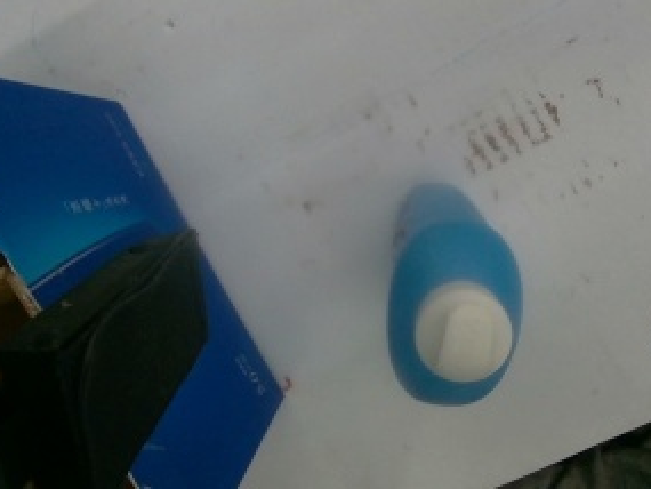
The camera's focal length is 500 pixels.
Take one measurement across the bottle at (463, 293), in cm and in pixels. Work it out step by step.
Actual size: about 5.0 cm
Edges: (389, 293), (519, 293)
Size in pixels = 519 - 389 = 130 px
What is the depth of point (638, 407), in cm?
36.0
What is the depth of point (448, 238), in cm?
19.2
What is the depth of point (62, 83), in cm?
34.4
